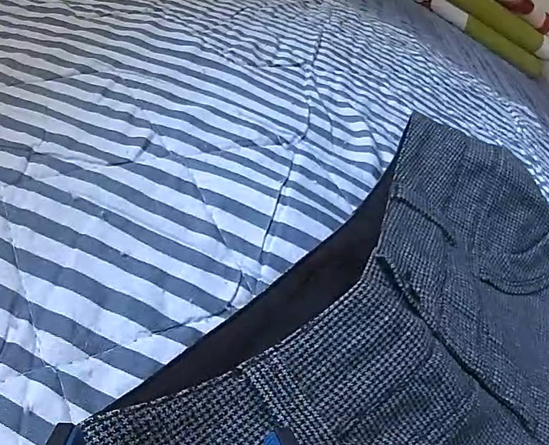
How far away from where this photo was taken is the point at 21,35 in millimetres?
324

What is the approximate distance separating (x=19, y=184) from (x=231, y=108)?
17.1 cm

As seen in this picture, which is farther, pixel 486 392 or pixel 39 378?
pixel 486 392

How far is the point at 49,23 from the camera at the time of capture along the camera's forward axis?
0.352 meters

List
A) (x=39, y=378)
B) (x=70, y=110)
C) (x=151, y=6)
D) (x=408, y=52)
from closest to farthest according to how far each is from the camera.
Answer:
(x=39, y=378) < (x=70, y=110) < (x=151, y=6) < (x=408, y=52)

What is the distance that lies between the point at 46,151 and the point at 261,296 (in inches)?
5.87

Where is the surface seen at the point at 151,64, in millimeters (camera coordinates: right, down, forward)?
(-93, -133, 340)

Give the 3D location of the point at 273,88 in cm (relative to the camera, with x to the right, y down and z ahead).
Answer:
(0.3, -11.7, 37.5)

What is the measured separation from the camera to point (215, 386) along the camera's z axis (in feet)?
0.550

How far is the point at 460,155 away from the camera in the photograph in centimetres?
35.3

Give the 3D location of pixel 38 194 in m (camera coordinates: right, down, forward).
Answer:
(-0.122, -0.019, 0.210)

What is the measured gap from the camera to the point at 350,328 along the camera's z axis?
0.680 ft

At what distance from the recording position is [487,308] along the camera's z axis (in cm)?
25.7

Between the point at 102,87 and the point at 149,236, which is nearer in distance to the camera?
the point at 149,236

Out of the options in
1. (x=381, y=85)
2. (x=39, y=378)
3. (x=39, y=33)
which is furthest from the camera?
(x=381, y=85)

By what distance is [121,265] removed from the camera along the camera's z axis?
20.0 cm

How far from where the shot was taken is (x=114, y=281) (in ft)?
0.630

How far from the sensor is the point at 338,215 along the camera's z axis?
0.942ft

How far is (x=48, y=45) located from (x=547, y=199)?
581 mm

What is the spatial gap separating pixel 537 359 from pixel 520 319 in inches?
1.30

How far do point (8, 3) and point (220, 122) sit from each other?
0.285 m

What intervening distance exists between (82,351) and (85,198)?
0.090m

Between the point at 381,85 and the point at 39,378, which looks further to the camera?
the point at 381,85
